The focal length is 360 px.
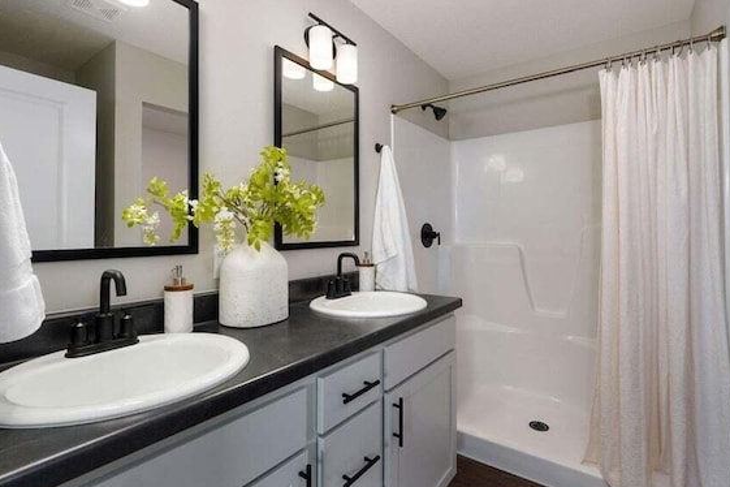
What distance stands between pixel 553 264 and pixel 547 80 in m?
1.19

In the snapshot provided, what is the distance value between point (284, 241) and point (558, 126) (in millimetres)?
1901

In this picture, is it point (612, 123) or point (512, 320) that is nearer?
point (612, 123)

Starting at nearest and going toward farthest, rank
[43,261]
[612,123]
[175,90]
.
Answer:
[43,261] < [175,90] < [612,123]

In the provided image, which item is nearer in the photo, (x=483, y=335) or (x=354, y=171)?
(x=354, y=171)

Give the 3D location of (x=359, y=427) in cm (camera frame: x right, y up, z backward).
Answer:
(-1, -51, -100)

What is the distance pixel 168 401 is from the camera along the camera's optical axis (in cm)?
59

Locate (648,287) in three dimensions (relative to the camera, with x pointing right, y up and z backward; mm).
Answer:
(1165, -178, -1457)

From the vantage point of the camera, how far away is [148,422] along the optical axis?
1.80 ft

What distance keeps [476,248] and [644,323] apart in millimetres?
1186

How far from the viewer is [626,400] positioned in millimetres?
1452

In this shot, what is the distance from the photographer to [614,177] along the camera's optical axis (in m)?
1.53

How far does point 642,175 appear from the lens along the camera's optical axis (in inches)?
57.6

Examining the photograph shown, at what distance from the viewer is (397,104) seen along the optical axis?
2088 millimetres

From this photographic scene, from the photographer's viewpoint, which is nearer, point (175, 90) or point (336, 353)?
point (336, 353)

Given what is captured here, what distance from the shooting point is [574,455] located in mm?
1693

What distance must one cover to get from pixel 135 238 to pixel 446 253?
74.1 inches

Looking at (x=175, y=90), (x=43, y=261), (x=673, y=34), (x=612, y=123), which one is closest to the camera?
(x=43, y=261)

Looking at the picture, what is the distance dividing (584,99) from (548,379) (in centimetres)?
176

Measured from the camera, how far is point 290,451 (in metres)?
0.79

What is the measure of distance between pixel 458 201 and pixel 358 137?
1150mm

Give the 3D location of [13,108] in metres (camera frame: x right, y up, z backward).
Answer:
(-0.80, 0.31, -0.83)

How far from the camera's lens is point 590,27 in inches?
77.0
